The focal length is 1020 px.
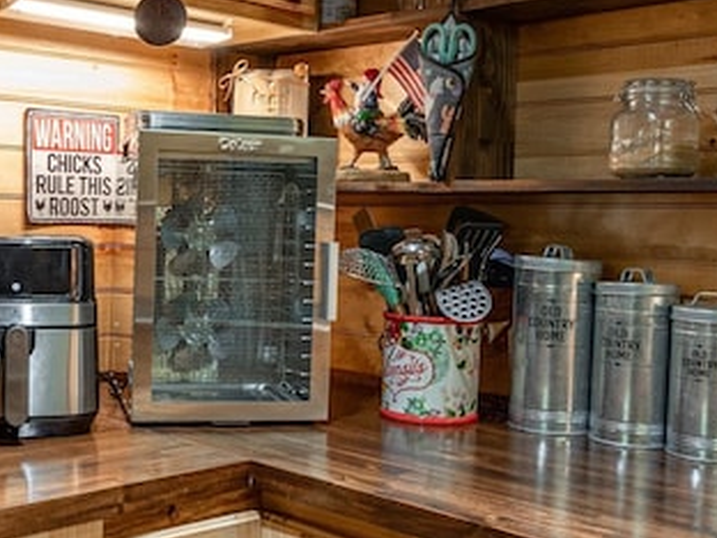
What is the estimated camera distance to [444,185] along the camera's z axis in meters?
1.88

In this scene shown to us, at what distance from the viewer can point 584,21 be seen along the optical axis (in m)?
1.92

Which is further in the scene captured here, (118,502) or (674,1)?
(674,1)

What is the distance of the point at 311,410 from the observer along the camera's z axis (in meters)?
1.79

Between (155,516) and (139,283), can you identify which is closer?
(155,516)

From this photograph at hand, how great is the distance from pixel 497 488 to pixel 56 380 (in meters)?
0.69

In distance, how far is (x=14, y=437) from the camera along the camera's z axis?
154cm

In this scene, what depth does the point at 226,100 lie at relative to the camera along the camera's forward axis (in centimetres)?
228

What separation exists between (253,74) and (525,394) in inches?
34.9

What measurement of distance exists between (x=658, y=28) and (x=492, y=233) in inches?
18.0

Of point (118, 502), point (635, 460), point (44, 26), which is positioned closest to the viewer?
point (118, 502)

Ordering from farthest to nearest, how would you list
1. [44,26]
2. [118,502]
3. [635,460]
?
[44,26], [635,460], [118,502]

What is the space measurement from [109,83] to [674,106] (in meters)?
1.10

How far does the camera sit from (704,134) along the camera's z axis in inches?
70.1

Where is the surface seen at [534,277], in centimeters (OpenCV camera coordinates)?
(30, 1, 179)

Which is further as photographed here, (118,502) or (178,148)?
(178,148)

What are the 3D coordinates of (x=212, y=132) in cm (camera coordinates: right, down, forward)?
(-25, -23, 171)

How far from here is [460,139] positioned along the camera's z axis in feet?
6.20

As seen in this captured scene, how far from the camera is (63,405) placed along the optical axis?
1579 mm

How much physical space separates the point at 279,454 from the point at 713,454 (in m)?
0.66

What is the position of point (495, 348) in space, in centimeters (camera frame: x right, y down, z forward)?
(26, 15, 202)

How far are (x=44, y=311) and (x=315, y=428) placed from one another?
51 centimetres

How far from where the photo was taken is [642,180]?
1.67 m
